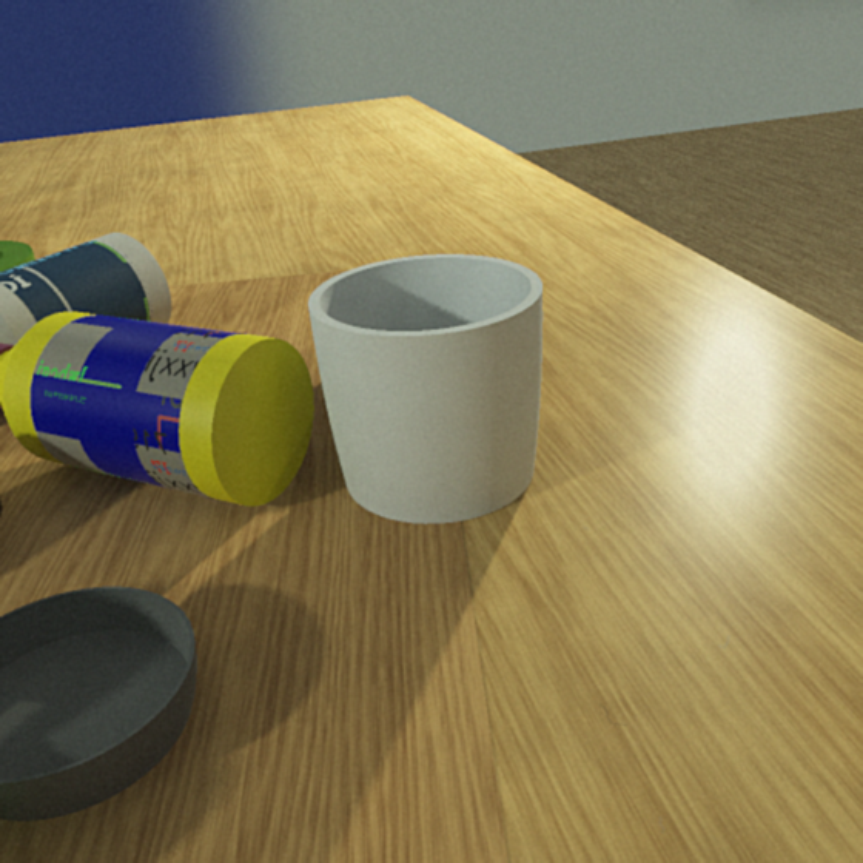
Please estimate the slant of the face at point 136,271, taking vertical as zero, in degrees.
31
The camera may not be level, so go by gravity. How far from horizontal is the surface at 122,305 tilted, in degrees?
84
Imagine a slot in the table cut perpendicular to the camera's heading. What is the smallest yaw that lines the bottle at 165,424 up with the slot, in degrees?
26
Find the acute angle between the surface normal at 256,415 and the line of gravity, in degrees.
90
